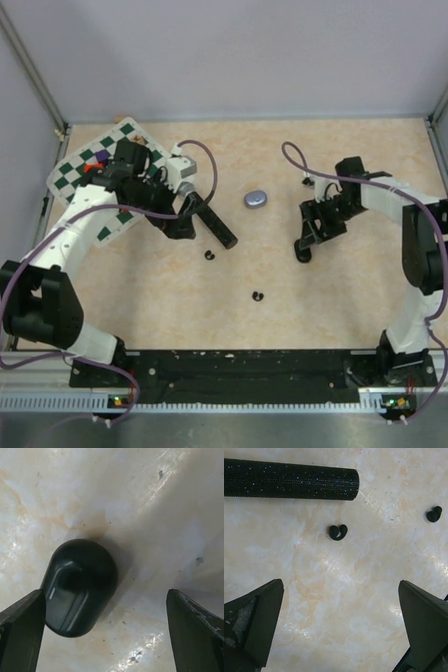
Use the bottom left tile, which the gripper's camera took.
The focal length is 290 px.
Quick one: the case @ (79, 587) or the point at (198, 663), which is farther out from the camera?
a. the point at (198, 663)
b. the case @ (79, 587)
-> b.
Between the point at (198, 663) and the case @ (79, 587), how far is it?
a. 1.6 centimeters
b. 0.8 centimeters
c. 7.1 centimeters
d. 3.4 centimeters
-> c.
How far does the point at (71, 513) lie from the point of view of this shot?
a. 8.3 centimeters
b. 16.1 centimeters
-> b.
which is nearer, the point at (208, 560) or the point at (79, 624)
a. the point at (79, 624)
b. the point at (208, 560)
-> b.
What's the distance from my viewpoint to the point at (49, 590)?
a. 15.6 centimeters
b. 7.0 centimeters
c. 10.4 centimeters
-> a.
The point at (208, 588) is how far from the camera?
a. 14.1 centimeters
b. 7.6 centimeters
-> a.
